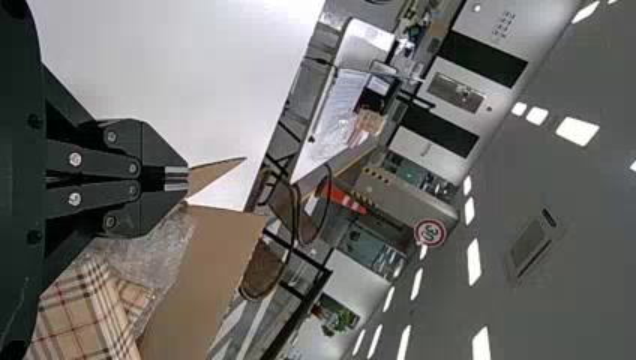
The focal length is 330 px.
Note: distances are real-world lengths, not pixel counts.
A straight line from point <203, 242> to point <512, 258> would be 455 cm long.
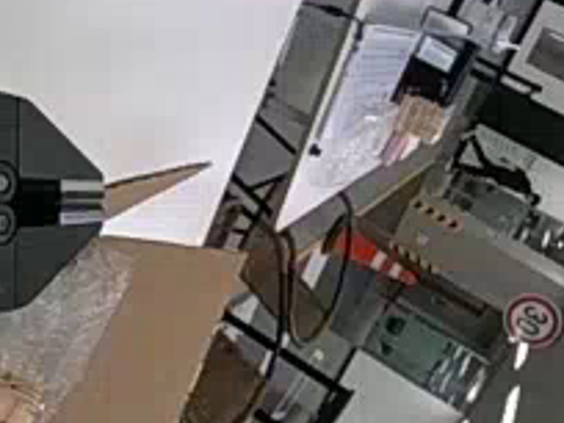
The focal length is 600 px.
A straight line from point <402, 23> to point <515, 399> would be 803 cm long.
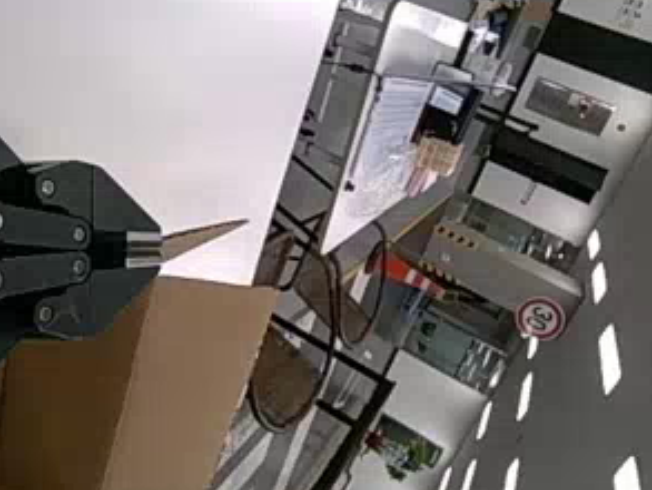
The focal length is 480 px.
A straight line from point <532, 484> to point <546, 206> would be 605 cm long.
